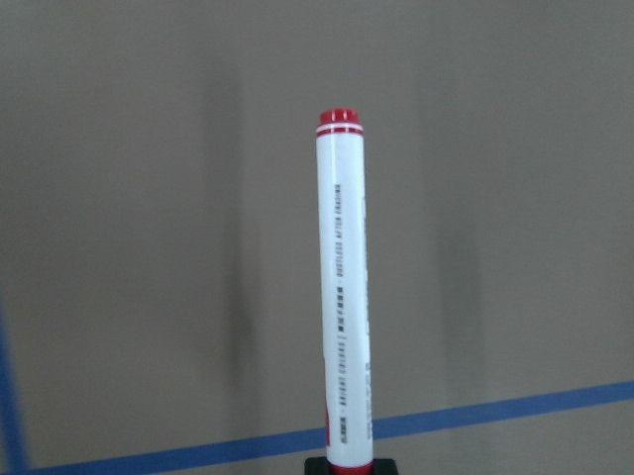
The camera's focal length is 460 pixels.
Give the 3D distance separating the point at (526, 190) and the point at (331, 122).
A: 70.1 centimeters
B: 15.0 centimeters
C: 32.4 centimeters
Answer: B
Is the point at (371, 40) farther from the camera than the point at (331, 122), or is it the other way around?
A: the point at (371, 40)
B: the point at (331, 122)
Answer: A
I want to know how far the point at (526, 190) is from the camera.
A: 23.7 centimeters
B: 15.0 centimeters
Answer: A
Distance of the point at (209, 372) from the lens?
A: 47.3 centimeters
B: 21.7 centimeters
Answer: B
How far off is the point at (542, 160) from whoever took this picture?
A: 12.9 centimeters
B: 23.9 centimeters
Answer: B
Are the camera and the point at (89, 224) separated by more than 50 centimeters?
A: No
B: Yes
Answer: A
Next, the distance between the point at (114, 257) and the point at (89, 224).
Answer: 1.9 centimeters
